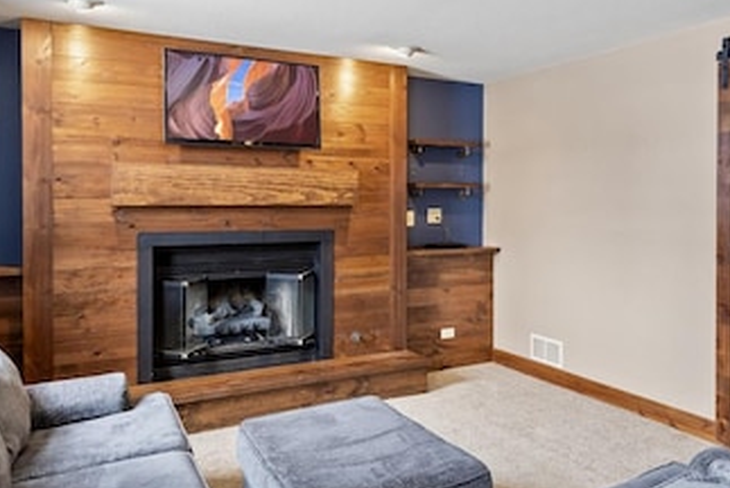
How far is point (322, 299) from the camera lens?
5093 millimetres

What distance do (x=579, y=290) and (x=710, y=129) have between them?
1.53m

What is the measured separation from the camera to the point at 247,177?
4770 mm

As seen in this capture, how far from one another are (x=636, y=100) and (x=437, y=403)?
2358mm

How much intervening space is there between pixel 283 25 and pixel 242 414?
230 cm

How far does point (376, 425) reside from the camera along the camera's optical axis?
272cm

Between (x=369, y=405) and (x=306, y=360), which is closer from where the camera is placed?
(x=369, y=405)

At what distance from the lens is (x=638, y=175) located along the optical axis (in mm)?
4169

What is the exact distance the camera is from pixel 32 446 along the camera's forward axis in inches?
108

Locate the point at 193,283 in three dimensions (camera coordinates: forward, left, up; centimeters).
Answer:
(486, 108, -26)

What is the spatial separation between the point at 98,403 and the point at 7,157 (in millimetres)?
2168

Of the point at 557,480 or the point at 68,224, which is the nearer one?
the point at 557,480

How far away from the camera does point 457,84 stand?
5.80 m

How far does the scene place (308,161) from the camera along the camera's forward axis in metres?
4.99

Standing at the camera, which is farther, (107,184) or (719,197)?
(107,184)

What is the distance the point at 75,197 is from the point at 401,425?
8.99ft

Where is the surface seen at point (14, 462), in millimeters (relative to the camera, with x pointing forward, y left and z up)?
(2598, 1145, -738)

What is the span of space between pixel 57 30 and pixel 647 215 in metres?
3.65

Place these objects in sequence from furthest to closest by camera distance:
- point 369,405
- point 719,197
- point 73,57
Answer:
1. point 73,57
2. point 719,197
3. point 369,405

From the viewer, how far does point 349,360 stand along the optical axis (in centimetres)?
488

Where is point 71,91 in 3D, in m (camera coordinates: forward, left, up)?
(4.50, 1.66, 0.89)

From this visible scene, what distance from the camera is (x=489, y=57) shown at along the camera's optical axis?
15.9 feet

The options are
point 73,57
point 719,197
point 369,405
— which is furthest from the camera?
point 73,57
